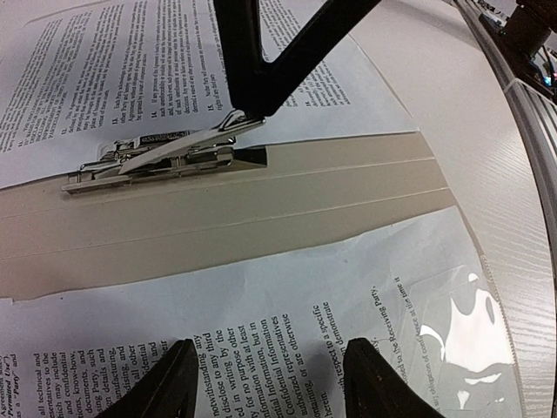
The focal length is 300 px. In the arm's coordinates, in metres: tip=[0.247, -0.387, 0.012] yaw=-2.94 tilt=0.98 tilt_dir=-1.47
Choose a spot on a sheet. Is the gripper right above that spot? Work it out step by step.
Sheet: at (271, 321)
Where the gripper would land: (265, 357)
Error right in the image ≈ 0.003 m
Error up in the image ≈ 0.015 m
Image right, in the arm's axes = (cos(yaw), sin(yaw)) = (cos(-2.94), sin(-2.94)) = (-0.980, -0.200)
Image up, in the arm's axes = (-sin(yaw), cos(yaw)) = (0.200, -0.980)
Move = error right × image right + error up × image up = 0.003 × (-0.980, -0.200) + 0.015 × (0.200, -0.980) = (0.000, -0.015) m
New position = tip + move = (0.247, -0.387) + (0.000, -0.015) = (0.247, -0.402) m
Length of the move = √(0.000² + (-0.015)²) = 0.015 m
Lined up (within 0.02 m)? 0.015 < 0.02, so yes
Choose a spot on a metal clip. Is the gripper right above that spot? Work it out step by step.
Metal clip: at (177, 154)
Where the gripper would land: (265, 357)
Error right in the image ≈ -0.043 m
Error up in the image ≈ 0.083 m
Image right, in the arm's axes = (cos(yaw), sin(yaw)) = (cos(-2.94), sin(-2.94)) = (-0.980, -0.200)
Image up, in the arm's axes = (-sin(yaw), cos(yaw)) = (0.200, -0.980)
Move = error right × image right + error up × image up = -0.043 × (-0.980, -0.200) + 0.083 × (0.200, -0.980) = (0.059, -0.073) m
New position = tip + move = (0.247, -0.387) + (0.059, -0.073) = (0.306, -0.460) m
Length of the move = √(0.059² + (-0.073)²) = 0.094 m
Lined up (within 0.02 m)? 0.094 ≥ 0.02, so no
